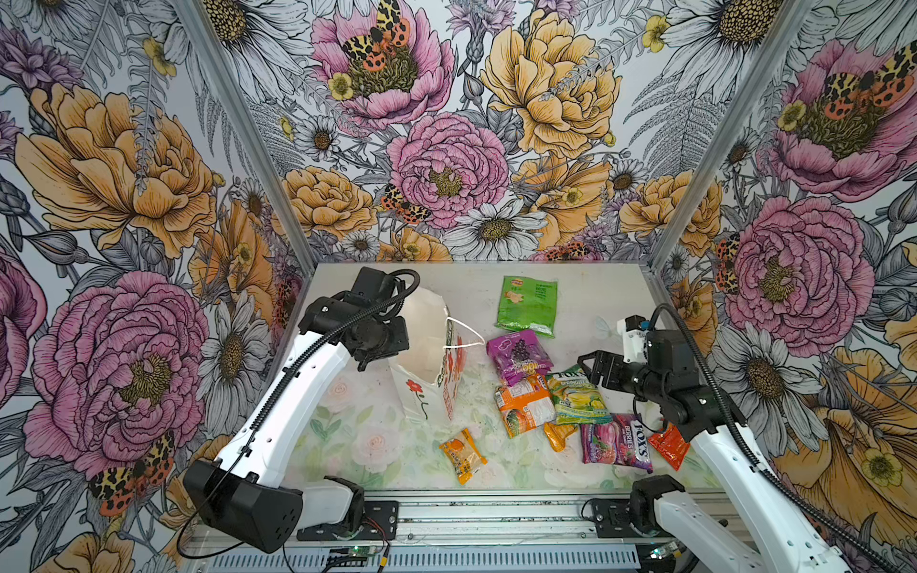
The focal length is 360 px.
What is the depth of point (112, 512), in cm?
57.4
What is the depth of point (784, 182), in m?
0.775
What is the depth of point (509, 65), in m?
0.820
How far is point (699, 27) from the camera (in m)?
0.768
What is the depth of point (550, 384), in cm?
93.6
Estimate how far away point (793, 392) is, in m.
0.764
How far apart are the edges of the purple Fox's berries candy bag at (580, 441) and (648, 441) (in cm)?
15.3
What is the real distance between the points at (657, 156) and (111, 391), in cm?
126.9
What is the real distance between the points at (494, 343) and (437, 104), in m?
0.609
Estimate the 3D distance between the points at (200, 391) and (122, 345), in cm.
20.9
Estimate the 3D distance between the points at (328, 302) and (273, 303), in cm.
64.2
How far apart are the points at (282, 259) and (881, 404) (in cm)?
136.3
